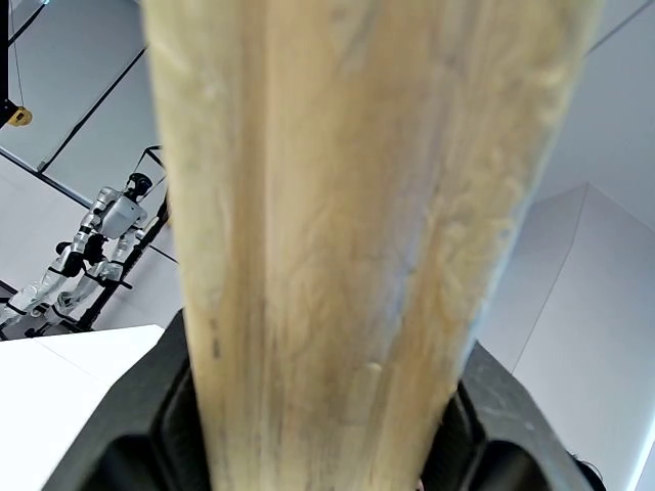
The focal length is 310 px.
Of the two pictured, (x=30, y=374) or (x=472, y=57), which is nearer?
(x=472, y=57)

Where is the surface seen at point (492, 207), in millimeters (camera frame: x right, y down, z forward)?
(34, -13, 65)

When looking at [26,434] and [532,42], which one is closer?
[532,42]

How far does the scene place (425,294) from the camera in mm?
70

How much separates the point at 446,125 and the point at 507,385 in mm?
52

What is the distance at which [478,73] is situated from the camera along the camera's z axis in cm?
5.8

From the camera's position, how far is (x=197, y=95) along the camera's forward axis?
58mm

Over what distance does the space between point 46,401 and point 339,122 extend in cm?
74.7

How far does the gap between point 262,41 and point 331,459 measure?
0.08 meters

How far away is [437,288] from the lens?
69 mm

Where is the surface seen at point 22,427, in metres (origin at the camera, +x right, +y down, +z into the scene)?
(-0.463, 0.242, 0.461)

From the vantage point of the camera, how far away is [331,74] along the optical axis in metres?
0.06

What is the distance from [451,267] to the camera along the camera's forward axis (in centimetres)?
6.7

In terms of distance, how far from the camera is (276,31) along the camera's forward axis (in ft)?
0.17

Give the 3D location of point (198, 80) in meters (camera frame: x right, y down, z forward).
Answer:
(-0.024, -0.034, 0.057)

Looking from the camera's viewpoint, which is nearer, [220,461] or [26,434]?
[220,461]

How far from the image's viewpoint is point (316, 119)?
0.06m

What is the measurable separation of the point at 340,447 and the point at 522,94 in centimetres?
7.6

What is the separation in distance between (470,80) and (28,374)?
0.82 meters

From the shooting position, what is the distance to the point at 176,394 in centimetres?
5.5
